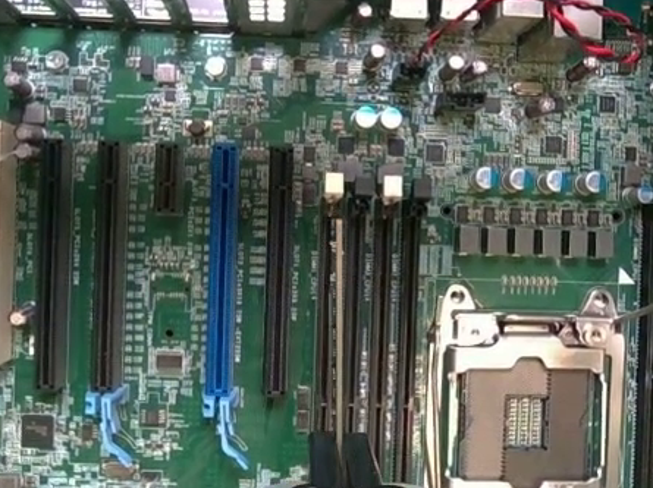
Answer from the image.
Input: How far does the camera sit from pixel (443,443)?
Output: ~221 mm
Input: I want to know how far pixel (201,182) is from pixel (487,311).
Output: ~119 mm
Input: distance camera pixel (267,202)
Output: ~211 mm
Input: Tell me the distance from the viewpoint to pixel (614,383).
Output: ~228 mm
